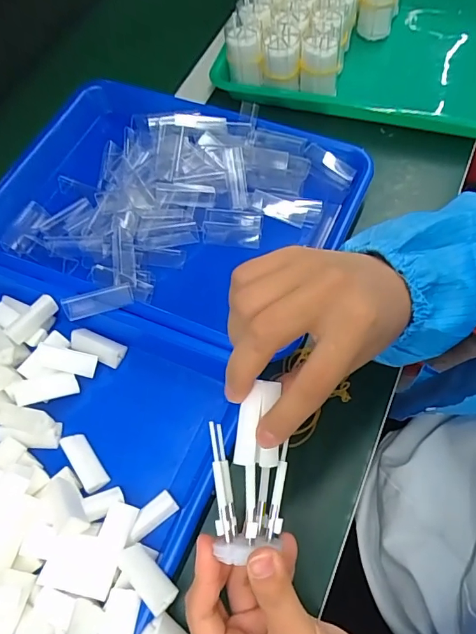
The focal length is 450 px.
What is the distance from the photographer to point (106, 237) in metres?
0.437

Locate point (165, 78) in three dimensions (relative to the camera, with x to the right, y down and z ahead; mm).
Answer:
(-145, -476, 1000)

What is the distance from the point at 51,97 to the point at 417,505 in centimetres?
104.2

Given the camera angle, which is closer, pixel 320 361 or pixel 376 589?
pixel 320 361

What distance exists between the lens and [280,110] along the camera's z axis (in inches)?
21.25

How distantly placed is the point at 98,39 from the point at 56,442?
87.9 cm

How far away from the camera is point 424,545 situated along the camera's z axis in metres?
0.350

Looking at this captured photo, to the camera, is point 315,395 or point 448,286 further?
point 448,286

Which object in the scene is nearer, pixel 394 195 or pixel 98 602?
pixel 98 602

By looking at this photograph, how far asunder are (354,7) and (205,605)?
1.929 ft

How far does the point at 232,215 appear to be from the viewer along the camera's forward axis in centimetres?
44.9

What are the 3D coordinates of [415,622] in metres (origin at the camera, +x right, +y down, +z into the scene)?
(0.145, 0.249, 0.332)

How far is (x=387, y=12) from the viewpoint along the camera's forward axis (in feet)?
1.792

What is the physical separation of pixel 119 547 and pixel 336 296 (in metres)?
0.224

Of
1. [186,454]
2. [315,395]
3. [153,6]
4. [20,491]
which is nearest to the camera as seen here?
[315,395]

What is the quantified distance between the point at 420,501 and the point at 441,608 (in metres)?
0.082

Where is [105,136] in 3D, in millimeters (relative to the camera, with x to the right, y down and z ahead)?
(-150, -201, 555)

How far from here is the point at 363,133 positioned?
0.515 metres

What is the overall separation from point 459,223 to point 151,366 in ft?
0.837

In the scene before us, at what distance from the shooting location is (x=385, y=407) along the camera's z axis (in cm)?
35.5

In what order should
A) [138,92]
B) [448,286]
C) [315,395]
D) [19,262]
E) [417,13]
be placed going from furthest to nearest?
1. [417,13]
2. [138,92]
3. [19,262]
4. [448,286]
5. [315,395]

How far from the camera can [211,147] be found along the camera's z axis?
46.4 cm

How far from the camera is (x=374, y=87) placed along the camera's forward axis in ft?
2.158
